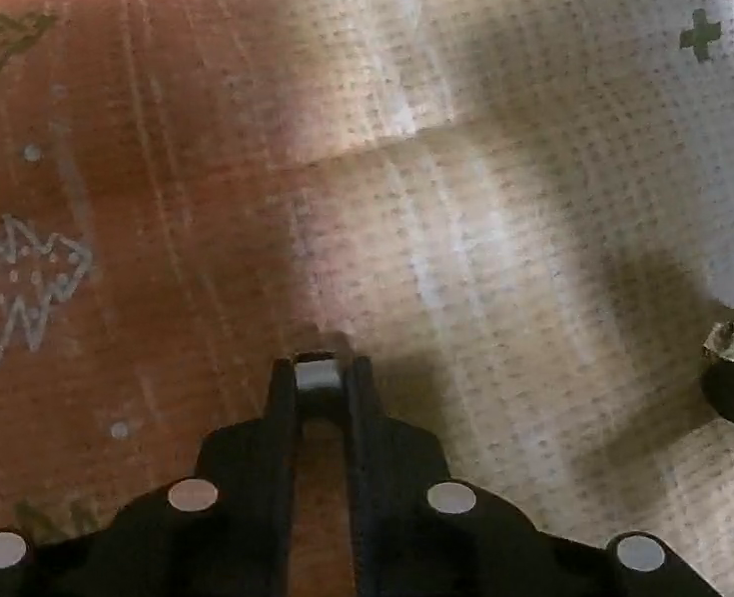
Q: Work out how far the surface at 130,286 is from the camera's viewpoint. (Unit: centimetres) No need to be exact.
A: 12 cm
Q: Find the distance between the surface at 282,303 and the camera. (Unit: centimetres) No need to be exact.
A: 13 cm
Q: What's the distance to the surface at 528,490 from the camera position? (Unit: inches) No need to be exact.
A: 5 in
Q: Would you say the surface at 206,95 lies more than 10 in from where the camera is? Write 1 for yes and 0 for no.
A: 0
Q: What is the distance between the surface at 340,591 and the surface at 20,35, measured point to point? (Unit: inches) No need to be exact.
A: 6 in
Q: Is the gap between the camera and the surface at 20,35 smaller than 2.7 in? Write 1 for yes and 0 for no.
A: 0
